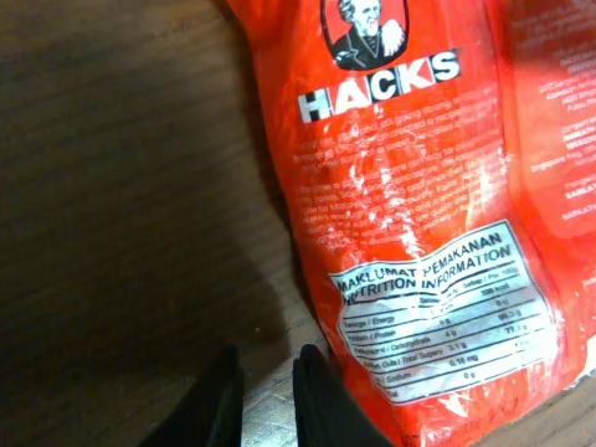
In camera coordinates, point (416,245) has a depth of 3.4 inches.
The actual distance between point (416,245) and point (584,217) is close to 1.7 inches.
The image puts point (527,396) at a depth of 3.8 inches.
